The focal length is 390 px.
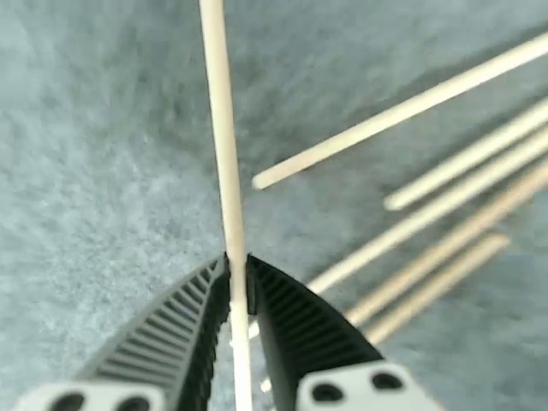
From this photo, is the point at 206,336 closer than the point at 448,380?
Yes

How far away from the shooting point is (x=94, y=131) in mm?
173

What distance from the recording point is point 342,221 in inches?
6.53

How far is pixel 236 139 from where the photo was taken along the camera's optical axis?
0.537 feet

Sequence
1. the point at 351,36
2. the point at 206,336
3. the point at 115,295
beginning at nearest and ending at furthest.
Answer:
the point at 206,336
the point at 351,36
the point at 115,295

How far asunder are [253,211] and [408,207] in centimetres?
6.5

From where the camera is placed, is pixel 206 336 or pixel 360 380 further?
pixel 206 336

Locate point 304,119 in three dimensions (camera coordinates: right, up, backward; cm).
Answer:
(1.3, 3.5, -15.7)

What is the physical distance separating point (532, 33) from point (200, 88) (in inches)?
4.92

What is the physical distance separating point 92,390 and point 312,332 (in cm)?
4.8

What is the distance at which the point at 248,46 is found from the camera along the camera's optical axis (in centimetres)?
15.3

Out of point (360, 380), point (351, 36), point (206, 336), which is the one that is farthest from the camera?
point (351, 36)

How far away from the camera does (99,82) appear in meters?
0.167

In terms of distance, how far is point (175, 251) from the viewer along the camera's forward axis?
182 millimetres

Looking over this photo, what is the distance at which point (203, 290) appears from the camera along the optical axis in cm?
10.9

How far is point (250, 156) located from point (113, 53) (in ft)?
0.234

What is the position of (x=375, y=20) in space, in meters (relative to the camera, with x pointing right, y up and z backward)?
(0.038, 0.068, -0.144)

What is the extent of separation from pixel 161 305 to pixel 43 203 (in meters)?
0.123

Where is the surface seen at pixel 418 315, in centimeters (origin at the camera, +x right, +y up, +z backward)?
(6.5, -4.9, -17.2)

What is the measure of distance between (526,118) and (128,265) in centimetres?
18.0

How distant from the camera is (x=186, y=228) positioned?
17.8 centimetres

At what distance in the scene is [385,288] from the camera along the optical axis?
0.169m

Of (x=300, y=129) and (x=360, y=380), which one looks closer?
(x=360, y=380)
